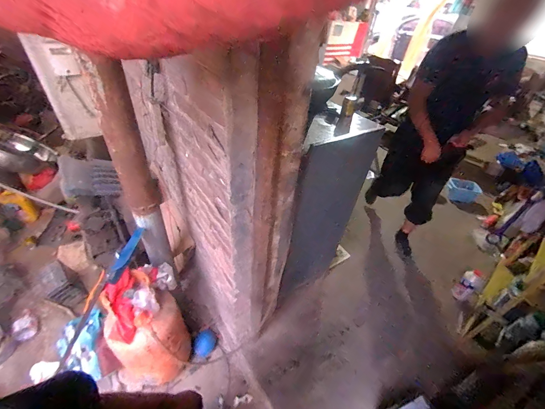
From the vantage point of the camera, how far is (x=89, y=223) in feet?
4.346

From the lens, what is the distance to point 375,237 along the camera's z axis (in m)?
2.106

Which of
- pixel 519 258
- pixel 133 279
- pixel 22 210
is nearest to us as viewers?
pixel 133 279

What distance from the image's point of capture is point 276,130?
65.0 centimetres

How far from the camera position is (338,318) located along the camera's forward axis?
4.970 feet

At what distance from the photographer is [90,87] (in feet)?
2.449

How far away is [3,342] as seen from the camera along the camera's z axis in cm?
132.9

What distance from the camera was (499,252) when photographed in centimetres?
197.1

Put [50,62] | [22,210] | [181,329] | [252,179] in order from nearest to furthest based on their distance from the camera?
1. [252,179]
2. [181,329]
3. [50,62]
4. [22,210]

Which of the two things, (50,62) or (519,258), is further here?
(519,258)

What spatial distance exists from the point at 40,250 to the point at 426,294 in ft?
8.841

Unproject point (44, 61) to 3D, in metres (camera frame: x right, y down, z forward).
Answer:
(-1.209, -0.758, 1.375)

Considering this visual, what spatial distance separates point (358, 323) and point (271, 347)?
52.1 cm

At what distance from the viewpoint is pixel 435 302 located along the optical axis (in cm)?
163.0

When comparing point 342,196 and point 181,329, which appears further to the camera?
point 342,196

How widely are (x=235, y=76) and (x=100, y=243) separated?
4.350 ft

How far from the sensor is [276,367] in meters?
1.395

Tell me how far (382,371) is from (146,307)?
3.823 feet

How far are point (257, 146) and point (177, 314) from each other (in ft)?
3.089

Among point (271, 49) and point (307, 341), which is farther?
point (307, 341)

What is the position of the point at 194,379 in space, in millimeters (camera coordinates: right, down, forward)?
(-413, 928, 1377)

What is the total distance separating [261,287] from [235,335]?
515 mm

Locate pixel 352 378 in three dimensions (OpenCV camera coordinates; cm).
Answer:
(39.8, 87.0, 129.9)
